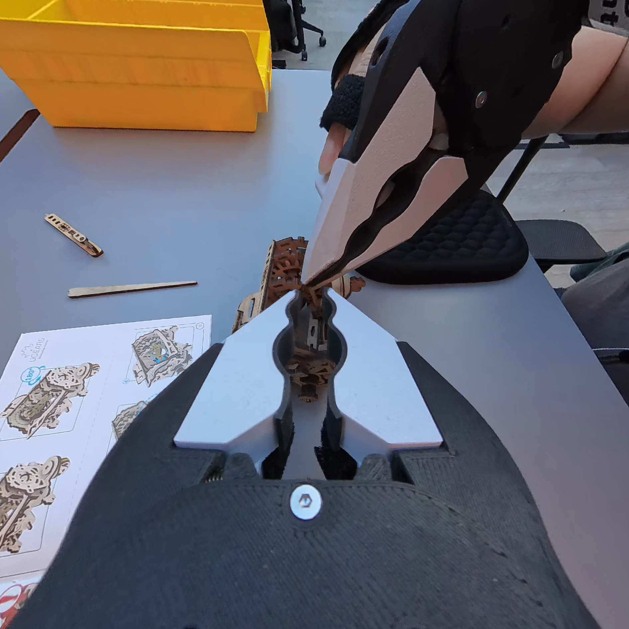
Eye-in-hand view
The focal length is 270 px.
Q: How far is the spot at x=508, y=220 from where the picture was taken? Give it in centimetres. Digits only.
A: 28.0
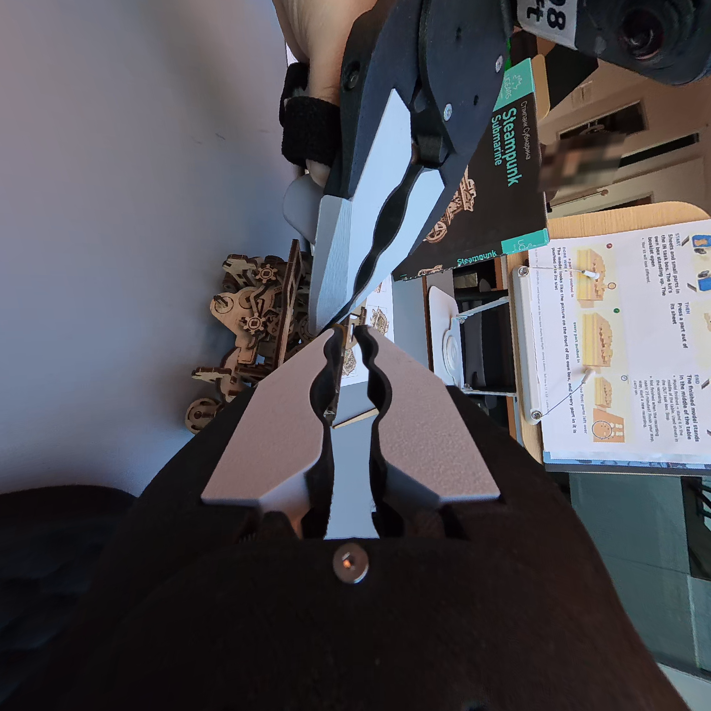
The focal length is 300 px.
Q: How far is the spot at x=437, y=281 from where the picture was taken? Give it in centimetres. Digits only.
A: 53.9
